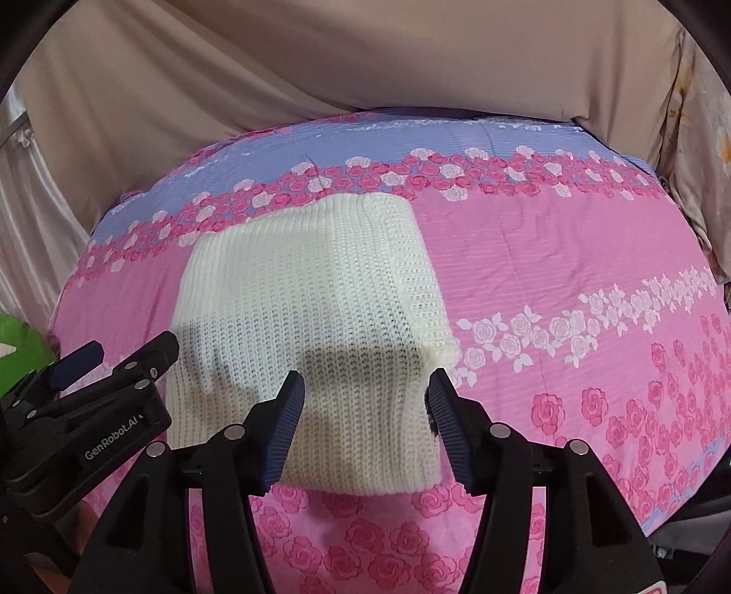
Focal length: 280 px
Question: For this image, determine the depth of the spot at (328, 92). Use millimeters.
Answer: about 445 mm

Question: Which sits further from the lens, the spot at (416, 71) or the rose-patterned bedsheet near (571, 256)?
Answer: the spot at (416, 71)

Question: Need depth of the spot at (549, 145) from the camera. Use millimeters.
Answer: about 379 mm

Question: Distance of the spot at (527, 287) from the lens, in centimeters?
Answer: about 26.6 cm

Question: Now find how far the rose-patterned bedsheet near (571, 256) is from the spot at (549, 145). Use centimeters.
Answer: about 26.3 cm

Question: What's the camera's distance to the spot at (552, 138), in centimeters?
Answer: about 39.0 cm

